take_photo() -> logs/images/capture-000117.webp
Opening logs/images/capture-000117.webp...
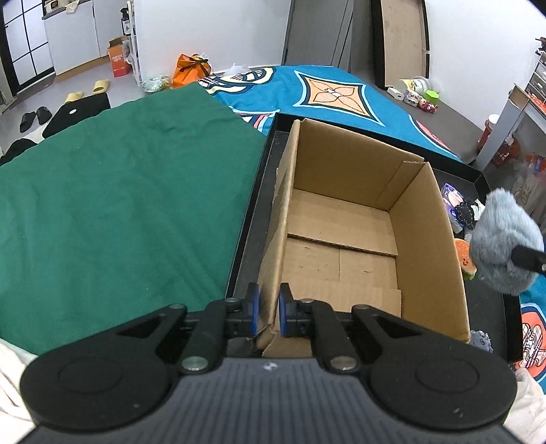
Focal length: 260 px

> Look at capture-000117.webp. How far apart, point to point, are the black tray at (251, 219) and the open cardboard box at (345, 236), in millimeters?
100 mm
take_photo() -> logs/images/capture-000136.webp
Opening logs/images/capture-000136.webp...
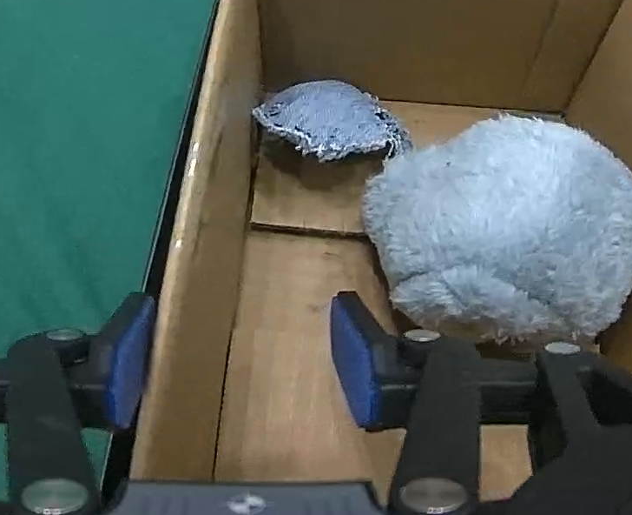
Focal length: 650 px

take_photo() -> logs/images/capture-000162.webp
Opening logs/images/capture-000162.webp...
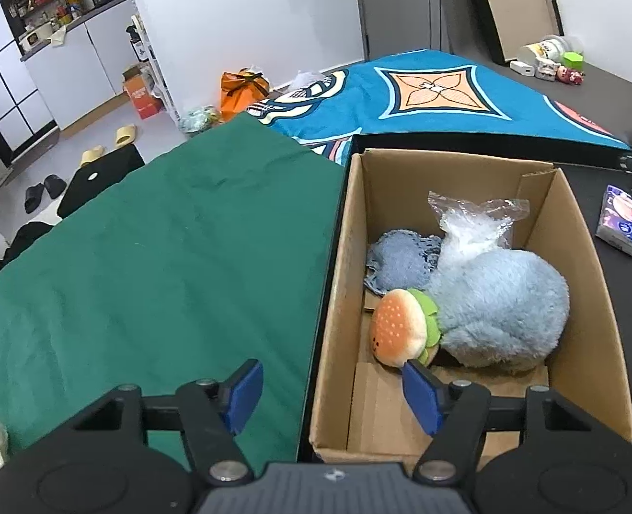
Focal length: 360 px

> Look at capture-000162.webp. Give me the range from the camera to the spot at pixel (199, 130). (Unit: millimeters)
1222 mm
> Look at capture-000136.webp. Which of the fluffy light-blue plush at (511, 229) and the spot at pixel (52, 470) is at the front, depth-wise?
the spot at pixel (52, 470)
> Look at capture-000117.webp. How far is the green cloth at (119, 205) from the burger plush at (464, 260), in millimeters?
438 mm
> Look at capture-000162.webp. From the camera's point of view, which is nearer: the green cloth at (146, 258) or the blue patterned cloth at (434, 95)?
the green cloth
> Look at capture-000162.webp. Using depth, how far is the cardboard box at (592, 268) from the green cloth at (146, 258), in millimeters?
407 mm
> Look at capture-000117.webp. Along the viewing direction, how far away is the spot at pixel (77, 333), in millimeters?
186 mm
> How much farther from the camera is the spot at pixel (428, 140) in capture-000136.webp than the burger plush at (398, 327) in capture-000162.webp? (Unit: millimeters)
59 mm
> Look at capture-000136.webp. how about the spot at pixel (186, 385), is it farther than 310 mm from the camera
no
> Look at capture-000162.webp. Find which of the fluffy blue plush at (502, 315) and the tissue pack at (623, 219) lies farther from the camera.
the tissue pack
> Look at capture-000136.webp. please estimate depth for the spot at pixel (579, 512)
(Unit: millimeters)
61 mm
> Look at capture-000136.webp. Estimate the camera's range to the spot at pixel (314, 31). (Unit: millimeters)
243 mm
